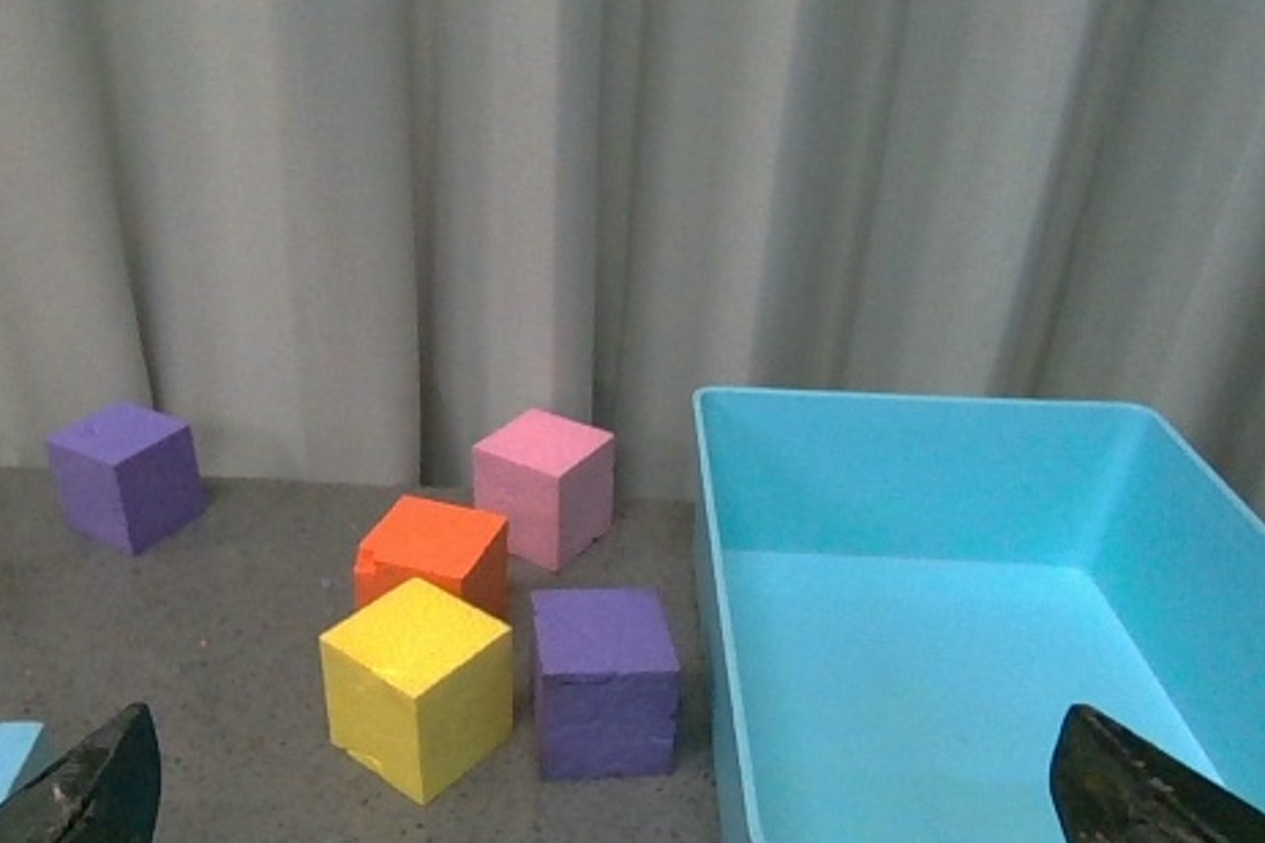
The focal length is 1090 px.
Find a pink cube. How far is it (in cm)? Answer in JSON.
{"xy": [543, 470], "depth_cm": 59.9}
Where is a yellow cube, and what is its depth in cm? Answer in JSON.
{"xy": [418, 667], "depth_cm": 44.8}
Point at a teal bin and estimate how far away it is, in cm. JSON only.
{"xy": [939, 571], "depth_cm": 61.8}
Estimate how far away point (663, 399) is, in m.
0.704
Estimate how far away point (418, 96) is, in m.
0.618
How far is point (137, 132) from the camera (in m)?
0.630
